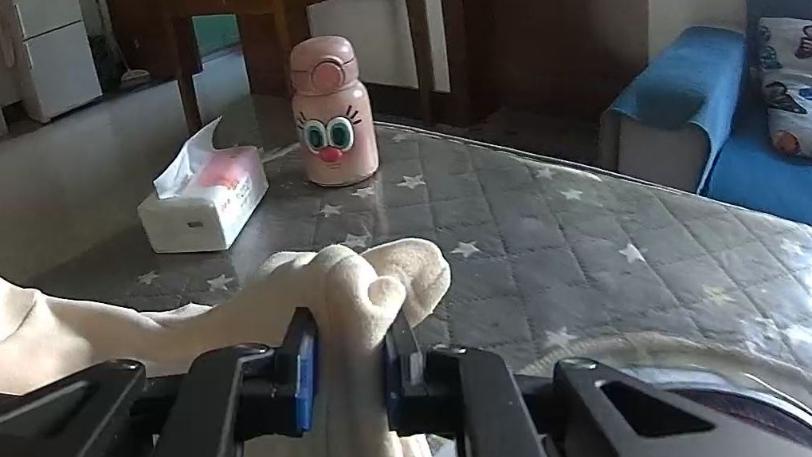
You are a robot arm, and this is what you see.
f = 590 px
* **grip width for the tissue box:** 7 centimetres
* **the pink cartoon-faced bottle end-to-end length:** 15 centimetres
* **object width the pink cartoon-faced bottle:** 8 centimetres
